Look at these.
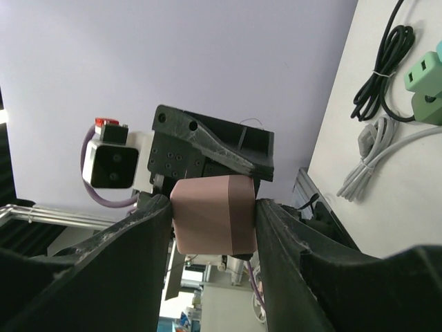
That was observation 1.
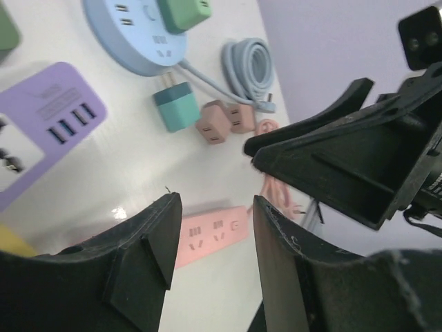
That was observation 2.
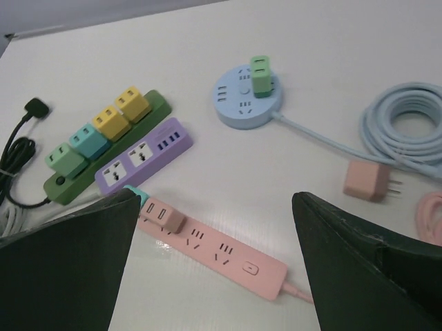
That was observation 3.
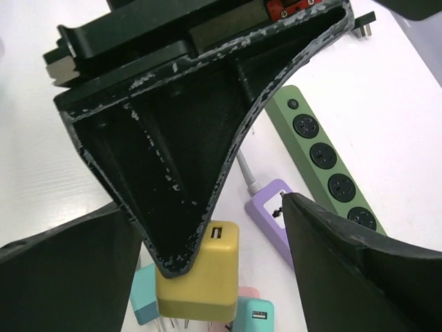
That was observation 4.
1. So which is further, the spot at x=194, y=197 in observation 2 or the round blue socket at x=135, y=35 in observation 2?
the spot at x=194, y=197 in observation 2
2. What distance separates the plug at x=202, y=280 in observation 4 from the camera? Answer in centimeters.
Its depth is about 12.3 cm.
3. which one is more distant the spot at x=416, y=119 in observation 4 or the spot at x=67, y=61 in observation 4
The spot at x=416, y=119 in observation 4, it's more distant.
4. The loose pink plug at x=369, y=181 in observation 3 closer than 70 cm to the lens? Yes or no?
Yes.
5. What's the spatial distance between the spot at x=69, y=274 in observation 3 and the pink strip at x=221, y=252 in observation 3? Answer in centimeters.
They're about 25.6 cm apart.
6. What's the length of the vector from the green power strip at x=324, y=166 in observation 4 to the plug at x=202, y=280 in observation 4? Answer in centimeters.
Somewhere around 25.5 cm.
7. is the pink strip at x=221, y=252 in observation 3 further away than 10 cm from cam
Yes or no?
Yes.
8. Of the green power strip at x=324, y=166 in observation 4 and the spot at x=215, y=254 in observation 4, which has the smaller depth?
the spot at x=215, y=254 in observation 4
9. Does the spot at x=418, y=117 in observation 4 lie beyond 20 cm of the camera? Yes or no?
Yes.
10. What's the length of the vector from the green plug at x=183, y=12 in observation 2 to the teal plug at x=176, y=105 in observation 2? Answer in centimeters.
Roughly 9.1 cm in a straight line.
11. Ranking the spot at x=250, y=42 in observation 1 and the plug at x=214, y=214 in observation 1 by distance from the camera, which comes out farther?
The spot at x=250, y=42 in observation 1 lies farther out.
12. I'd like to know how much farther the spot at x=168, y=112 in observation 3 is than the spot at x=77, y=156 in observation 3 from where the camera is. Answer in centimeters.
Just about 6.4 cm.
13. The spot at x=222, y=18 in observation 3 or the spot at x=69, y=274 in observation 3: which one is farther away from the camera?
I'd go with the spot at x=222, y=18 in observation 3.
